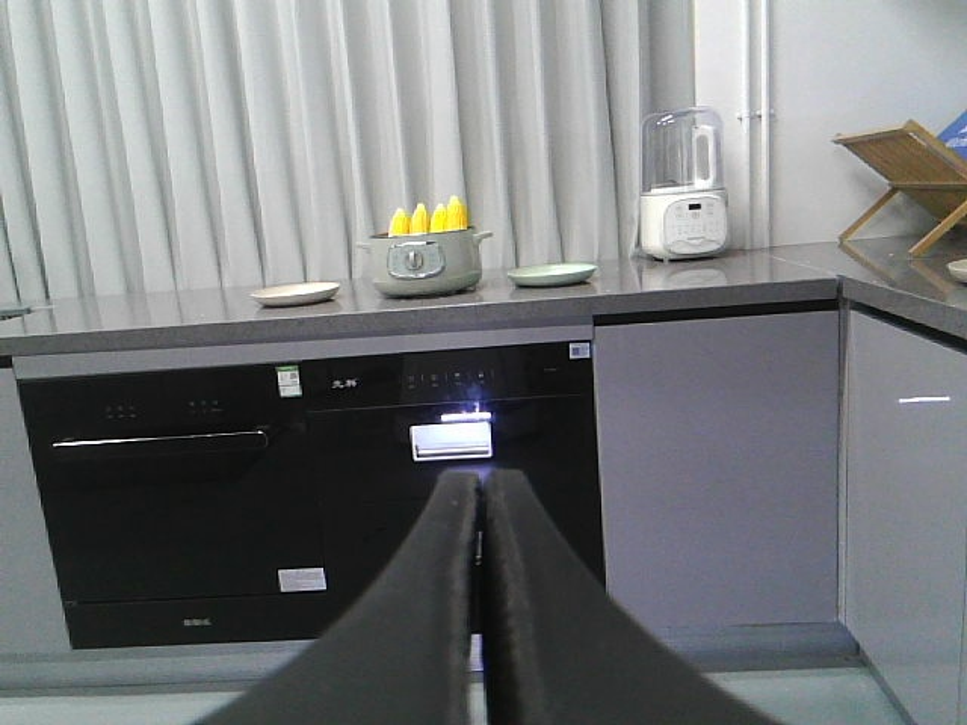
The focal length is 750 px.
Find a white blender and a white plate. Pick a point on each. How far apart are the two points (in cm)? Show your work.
White blender: at (683, 188), depth ~ 184.3 cm
White plate: at (568, 272), depth ~ 170.4 cm
Offset in the image plane ~ 36.6 cm
Depth offset = 184.3 - 170.4 = 13.9 cm
Distance = sqrt(offset in the image plane**2 + depth offset**2) = sqrt(36.6**2 + 13.9**2) = 39.2 cm
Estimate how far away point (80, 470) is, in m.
1.59
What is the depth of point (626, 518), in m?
1.54
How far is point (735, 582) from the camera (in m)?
1.56
